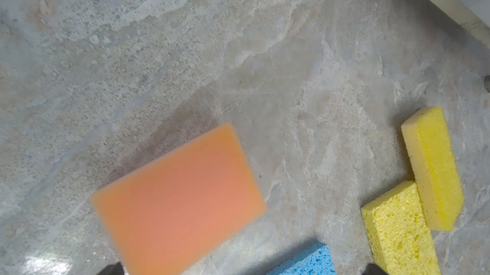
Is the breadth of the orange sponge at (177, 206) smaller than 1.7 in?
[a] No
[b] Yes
[a] No
